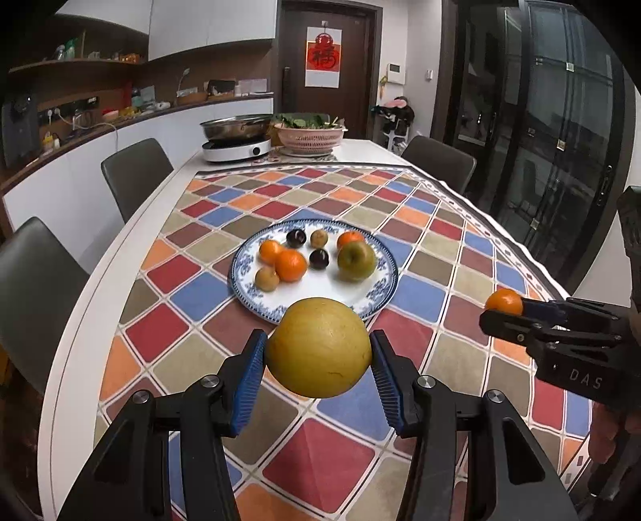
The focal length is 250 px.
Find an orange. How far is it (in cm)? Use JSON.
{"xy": [504, 301], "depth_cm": 14.0}
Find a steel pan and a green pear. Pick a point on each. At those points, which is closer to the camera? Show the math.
Steel pan: at (238, 130), depth ≈ 65.5 cm
Green pear: at (355, 260), depth ≈ 28.6 cm
Depths: 28.6 < 65.5
Answer: green pear
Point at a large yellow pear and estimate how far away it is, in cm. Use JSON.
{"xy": [319, 347], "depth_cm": 9.2}
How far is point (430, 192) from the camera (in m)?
0.60
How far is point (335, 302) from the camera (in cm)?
11.2
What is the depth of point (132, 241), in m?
0.37
